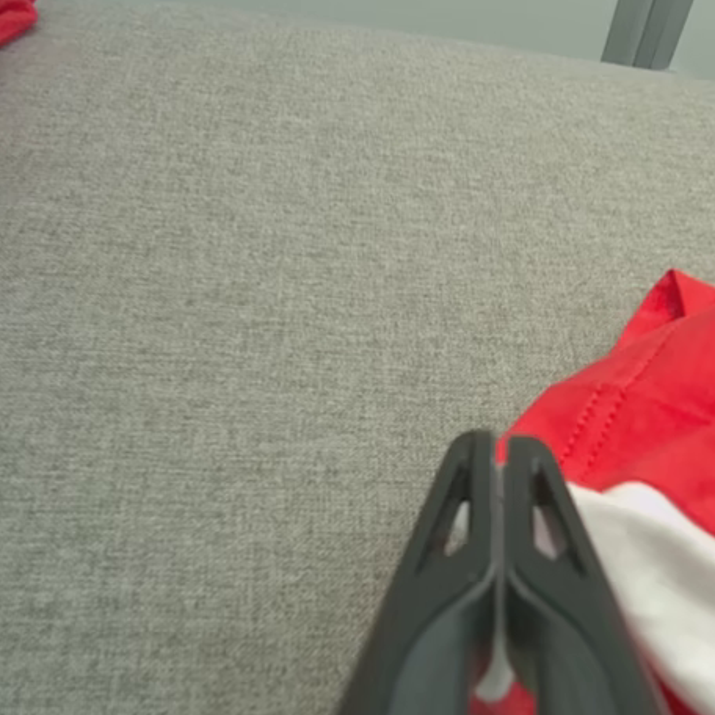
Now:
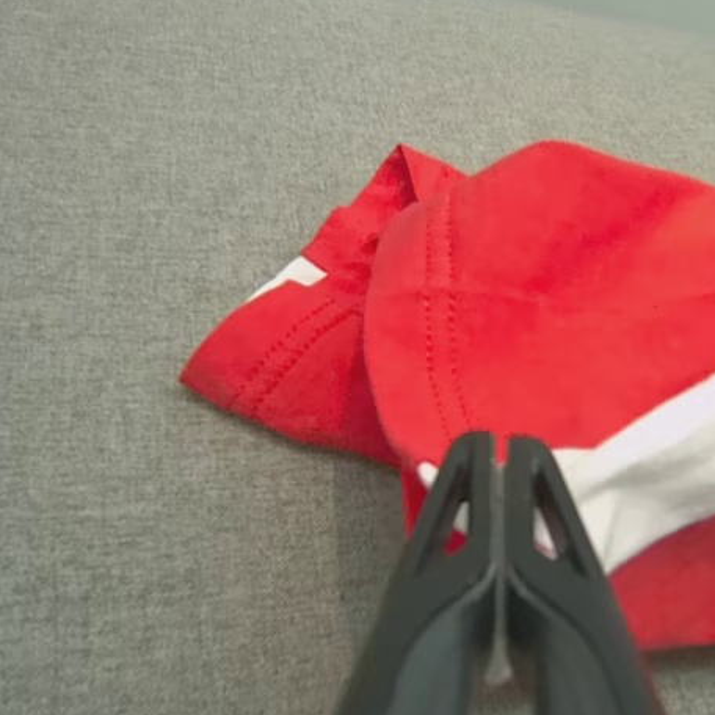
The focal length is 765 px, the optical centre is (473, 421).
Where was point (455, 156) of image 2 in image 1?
out of view
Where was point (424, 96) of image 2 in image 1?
[674, 202]
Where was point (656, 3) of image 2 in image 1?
out of view
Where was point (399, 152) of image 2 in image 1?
[670, 277]
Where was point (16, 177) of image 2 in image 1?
[297, 300]
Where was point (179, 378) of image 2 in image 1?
hidden
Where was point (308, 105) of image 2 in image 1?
[563, 216]
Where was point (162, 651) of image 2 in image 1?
out of view
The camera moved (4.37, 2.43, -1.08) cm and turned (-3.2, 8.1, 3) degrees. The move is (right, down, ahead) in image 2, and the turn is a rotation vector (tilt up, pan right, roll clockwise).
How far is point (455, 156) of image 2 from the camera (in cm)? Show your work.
Match in image 1: out of view, so can't triangulate
Estimated depth: about 24.4 cm
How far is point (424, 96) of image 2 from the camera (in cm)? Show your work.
Match in image 1: (674, 202)
Lens distortion: small
Without the rotation = (674, 202) rotated by (3.2, -8.1, -3) degrees = (552, 154)
Disparity in x = 552 - 424 = 128 px
Pixels from centre = 552 - 473 = 79 px
Depth = (focal length * move right - pixels from centre * move ahead) / disparity = (765 * 4.37 - 79 * (-1.08)) / 128 = (3343.05 - (-85.32)) / 128 = 3428.37 / 128 = 26.8 cm
